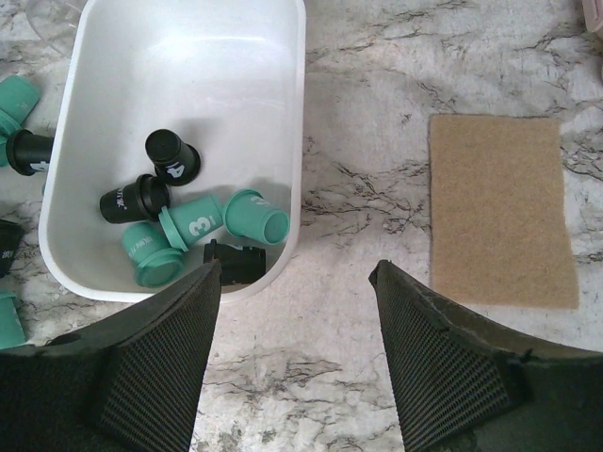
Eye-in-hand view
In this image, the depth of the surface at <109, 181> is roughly 288 mm.
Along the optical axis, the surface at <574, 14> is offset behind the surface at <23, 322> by 43 mm.
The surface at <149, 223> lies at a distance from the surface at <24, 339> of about 126 mm.
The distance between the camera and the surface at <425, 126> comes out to 304 mm.
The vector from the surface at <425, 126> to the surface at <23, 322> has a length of 352 mm.
